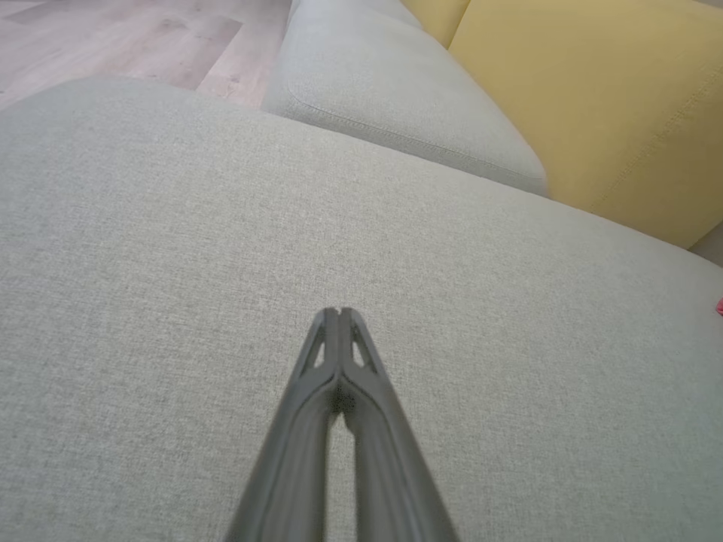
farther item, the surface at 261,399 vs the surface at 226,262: surface at 226,262
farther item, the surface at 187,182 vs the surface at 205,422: surface at 187,182
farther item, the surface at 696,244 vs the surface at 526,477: surface at 696,244
